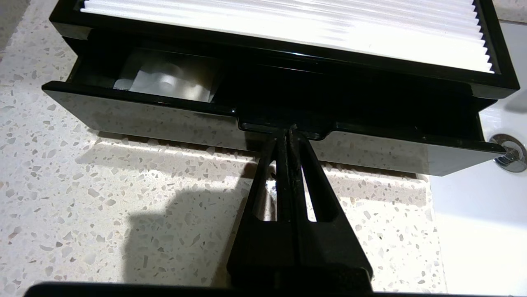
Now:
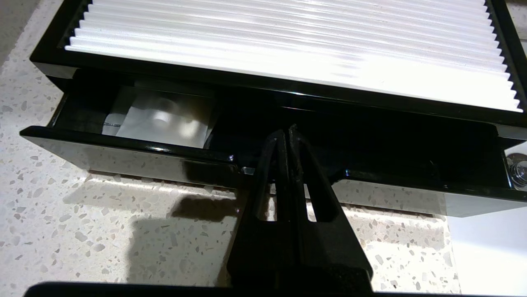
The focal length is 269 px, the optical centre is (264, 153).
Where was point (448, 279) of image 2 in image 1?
[429, 231]
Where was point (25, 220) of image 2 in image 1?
[41, 178]
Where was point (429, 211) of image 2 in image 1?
[413, 171]
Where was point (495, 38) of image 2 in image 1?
[474, 10]
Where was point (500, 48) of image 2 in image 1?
[478, 18]
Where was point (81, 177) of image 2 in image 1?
[91, 140]
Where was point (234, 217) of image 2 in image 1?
[234, 177]
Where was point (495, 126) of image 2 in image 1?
[469, 85]
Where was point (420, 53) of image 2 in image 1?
[404, 20]
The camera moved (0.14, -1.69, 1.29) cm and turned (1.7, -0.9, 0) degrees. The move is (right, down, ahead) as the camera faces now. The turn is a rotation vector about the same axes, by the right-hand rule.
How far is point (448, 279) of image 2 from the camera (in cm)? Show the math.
Match in image 1: (429, 231)
Lens distortion: small
Without the rotation = (429, 231) rotated by (-1.7, 0.9, 0) degrees = (436, 241)
Disparity in y = 241 - 279 = -38 px
Pixels from centre = 241 - 153 = 88 px
Depth = (focal length × move down - pixels from centre × move ahead) / disparity = (269 × (-1.69) - 88 × 1.29) / (-38) = (-454.61 - 113.52) / (-38) = -568.13 / (-38) = 15.0 cm
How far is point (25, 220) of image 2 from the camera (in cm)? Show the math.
Match in image 1: (41, 178)
Lens distortion: small
Without the rotation = (41, 178) rotated by (-1.7, 0.9, 0) degrees = (47, 186)
Disparity in y = 186 - 220 = -34 px
Pixels from centre = 186 - 153 = 33 px
Depth = (focal length × move down - pixels from centre × move ahead) / disparity = (269 × (-1.69) - 33 × 1.29) / (-34) = (-454.61 - 42.57) / (-34) = -497.18 / (-34) = 14.6 cm
